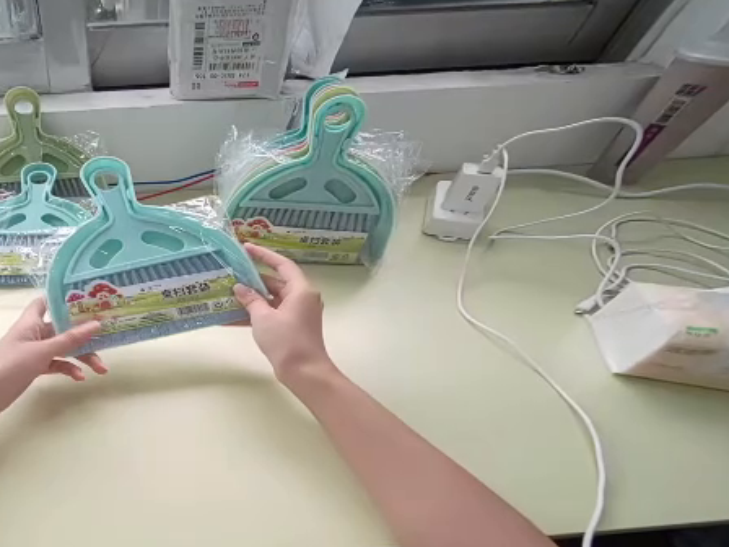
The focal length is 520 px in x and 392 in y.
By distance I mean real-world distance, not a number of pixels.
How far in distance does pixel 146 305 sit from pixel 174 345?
63mm

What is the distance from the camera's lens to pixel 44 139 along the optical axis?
0.544m

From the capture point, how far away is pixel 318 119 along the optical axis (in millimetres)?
511

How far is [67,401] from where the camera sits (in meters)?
0.335

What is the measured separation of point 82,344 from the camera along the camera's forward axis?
344 millimetres

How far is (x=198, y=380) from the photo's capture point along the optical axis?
396 millimetres

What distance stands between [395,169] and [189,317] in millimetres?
291

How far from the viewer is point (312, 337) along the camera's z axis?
0.384 meters

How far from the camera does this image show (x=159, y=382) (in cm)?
38.1

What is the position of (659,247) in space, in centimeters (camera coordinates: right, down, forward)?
(28.9, -2.2, 77.9)

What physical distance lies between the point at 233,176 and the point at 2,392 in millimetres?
386

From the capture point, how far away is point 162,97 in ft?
2.066

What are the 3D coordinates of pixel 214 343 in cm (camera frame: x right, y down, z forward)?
(-11.4, 7.3, 44.0)

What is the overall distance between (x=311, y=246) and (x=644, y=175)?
0.527 meters

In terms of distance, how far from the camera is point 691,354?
524mm

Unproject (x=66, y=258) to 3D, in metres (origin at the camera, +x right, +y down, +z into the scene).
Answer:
(-0.215, -0.025, 0.368)
